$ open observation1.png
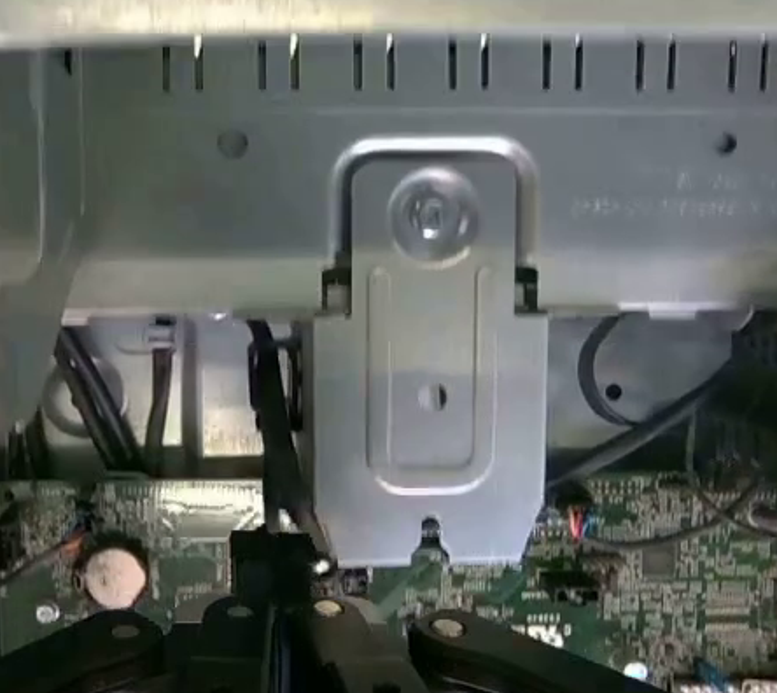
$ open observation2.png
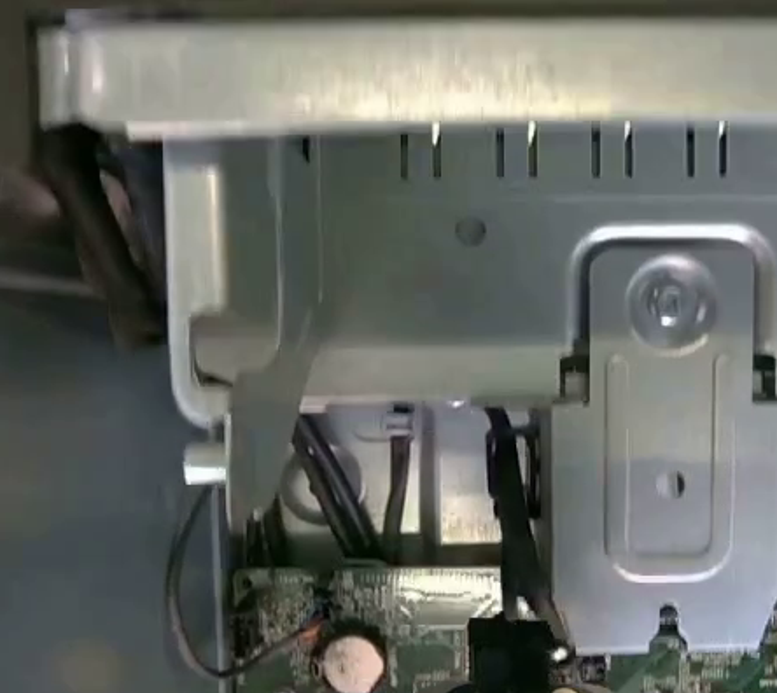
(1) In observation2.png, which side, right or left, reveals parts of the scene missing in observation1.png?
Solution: left
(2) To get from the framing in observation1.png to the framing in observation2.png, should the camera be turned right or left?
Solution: left
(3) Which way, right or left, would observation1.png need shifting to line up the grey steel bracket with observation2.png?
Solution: right
